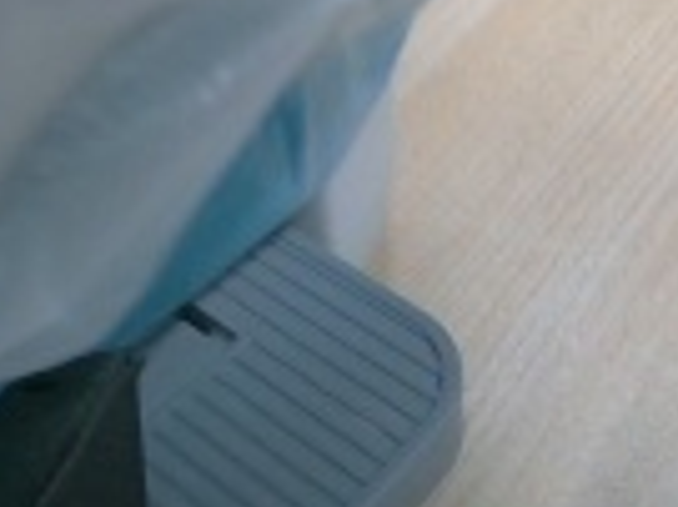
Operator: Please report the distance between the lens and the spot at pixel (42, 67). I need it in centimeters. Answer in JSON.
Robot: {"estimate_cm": 7}
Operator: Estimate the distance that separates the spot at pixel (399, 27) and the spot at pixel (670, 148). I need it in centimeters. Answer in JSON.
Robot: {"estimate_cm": 8}
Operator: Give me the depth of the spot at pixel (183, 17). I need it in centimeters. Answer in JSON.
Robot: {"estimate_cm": 8}
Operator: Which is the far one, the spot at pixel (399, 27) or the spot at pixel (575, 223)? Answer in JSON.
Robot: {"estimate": "spot at pixel (575, 223)"}
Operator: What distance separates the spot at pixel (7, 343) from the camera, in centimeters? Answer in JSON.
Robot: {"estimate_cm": 8}
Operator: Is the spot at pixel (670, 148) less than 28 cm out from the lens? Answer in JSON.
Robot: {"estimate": true}
